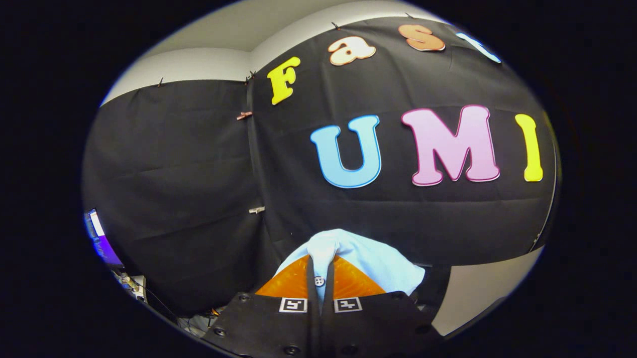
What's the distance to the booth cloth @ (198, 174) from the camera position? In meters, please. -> approximately 0.756m
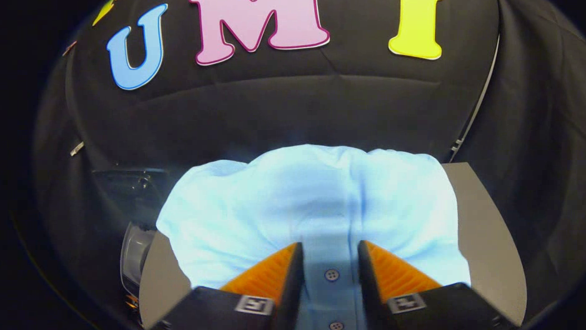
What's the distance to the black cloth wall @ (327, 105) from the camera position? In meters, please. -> approximately 0.523m
